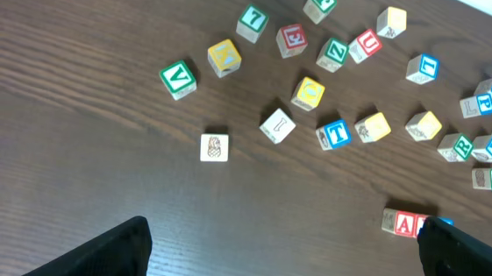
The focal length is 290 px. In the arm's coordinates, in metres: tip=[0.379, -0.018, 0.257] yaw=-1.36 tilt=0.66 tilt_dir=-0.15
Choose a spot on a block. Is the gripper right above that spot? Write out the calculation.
Block: pixel (176, 75)
Spot straight below the gripper: (222, 192)
Error right in the image ≈ -0.060 m
Error up in the image ≈ 0.130 m
Image right, in the arm's axes = (cos(yaw), sin(yaw)) = (cos(-1.36), sin(-1.36)) = (0.209, -0.978)
Image up, in the arm's axes = (-sin(yaw), cos(yaw)) = (0.978, 0.209)
Move = error right × image right + error up × image up = -0.060 × (0.209, -0.978) + 0.130 × (0.978, 0.209) = (0.115, 0.086) m
Goal = tip + move = (0.379, -0.018) + (0.115, 0.086) = (0.494, 0.068) m
Distance to move = √(0.115² + 0.086²) = 0.144 m
Lined up (within 0.02 m)? 0.144 ≥ 0.02, so no
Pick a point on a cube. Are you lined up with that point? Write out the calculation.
Cube: pixel (277, 126)
Spot straight below the gripper: (222, 192)
Error right in the image ≈ 0.059 m
Error up in the image ≈ 0.079 m
Image right, in the arm's axes = (cos(yaw), sin(yaw)) = (cos(-1.36), sin(-1.36)) = (0.209, -0.978)
Image up, in the arm's axes = (-sin(yaw), cos(yaw)) = (0.978, 0.209)
Move = error right × image right + error up × image up = 0.059 × (0.209, -0.978) + 0.079 × (0.978, 0.209) = (0.090, -0.041) m
Goal = tip + move = (0.379, -0.018) + (0.090, -0.041) = (0.469, -0.059) m
Distance to move = √(0.090² + (-0.041)²) = 0.099 m
Lined up (within 0.02 m)? 0.099 ≥ 0.02, so no
